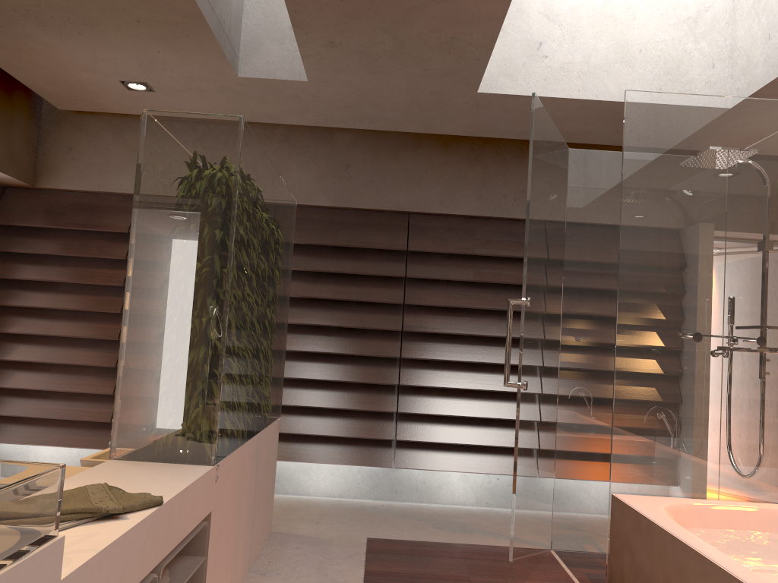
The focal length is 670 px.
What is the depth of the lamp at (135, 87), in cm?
407.5
